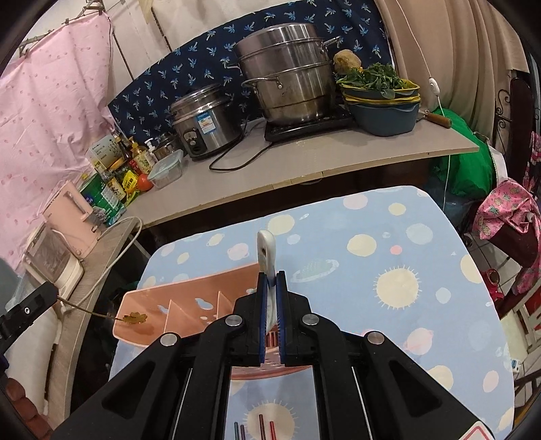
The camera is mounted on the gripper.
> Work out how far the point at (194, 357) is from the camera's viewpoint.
0.062 meters from the camera.
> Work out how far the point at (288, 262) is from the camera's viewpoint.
0.336 meters from the camera.
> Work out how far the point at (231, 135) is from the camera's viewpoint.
0.728 meters from the camera.
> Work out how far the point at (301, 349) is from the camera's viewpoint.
0.067 meters from the camera.
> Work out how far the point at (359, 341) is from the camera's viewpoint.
0.069 meters from the camera.
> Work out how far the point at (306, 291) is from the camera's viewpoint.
0.286 meters from the camera.
